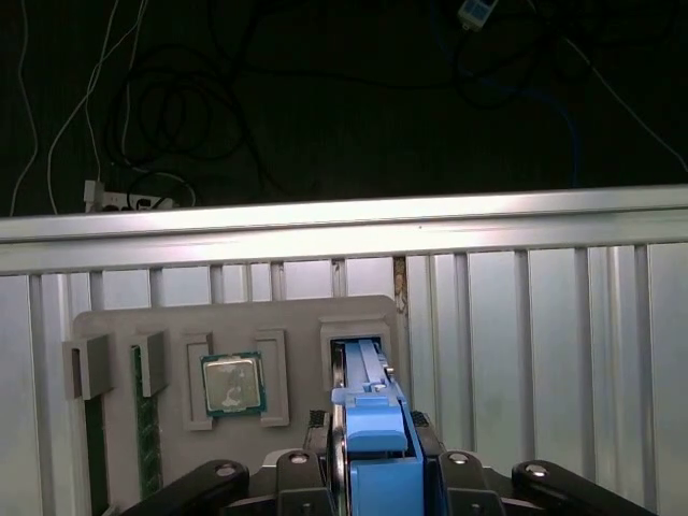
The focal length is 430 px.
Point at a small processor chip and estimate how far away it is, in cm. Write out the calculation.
Pixel: (232, 378)
Edge pixels: (230, 356), (236, 413)
Size in the image = √((236 − 230)² + (413 − 356)²) = 57 px
True size ≈ 3.5 cm
Distance = focal length × true size / size in the image = 430 × 3.5 / 57 = 26.4 cm
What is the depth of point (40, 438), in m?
0.277
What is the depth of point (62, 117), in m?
1.111
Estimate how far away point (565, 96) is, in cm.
109.6
